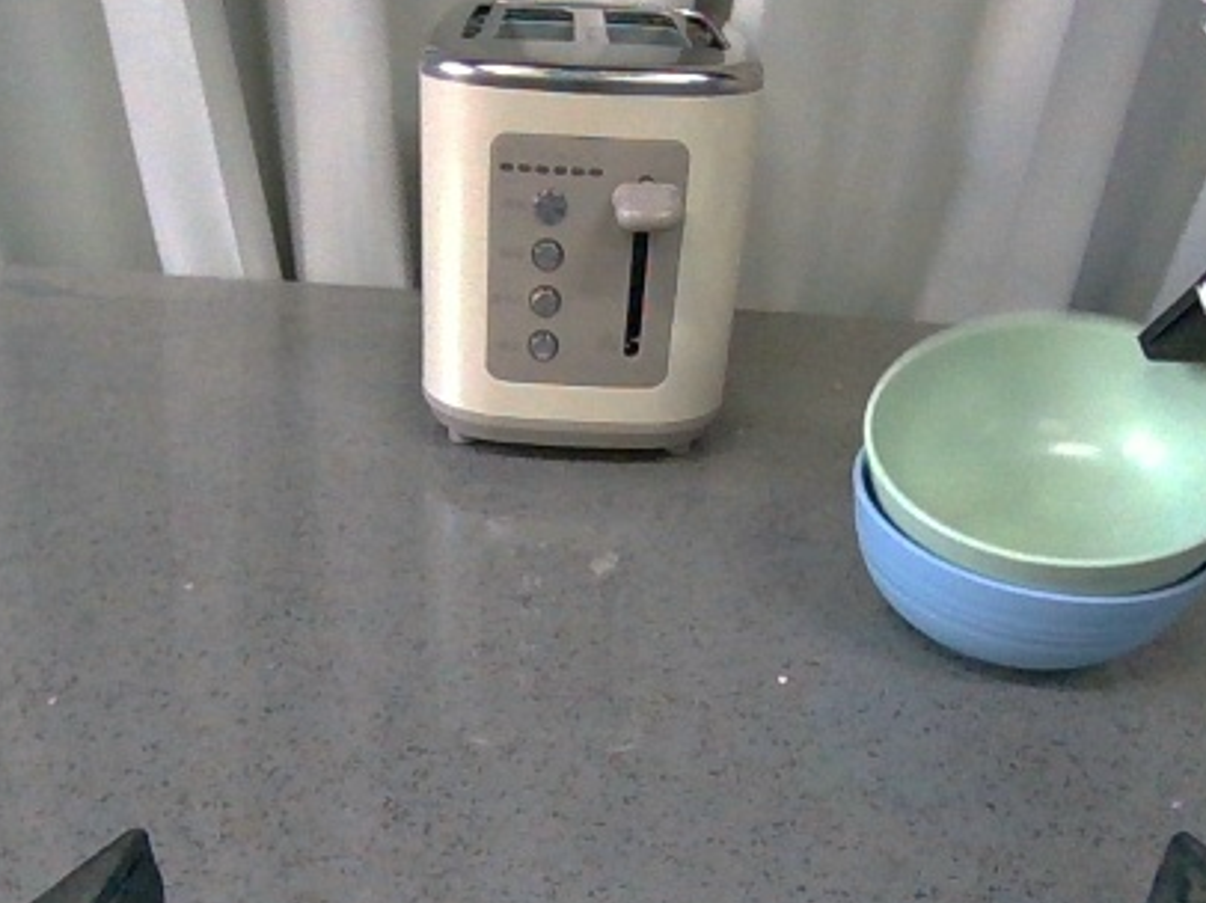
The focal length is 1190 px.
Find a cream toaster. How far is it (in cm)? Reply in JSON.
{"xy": [589, 224], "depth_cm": 51.5}
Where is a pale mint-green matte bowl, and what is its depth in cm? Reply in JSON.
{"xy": [1064, 452], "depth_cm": 49.3}
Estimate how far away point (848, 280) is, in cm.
77.6
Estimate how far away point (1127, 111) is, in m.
0.709
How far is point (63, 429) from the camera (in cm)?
60.6
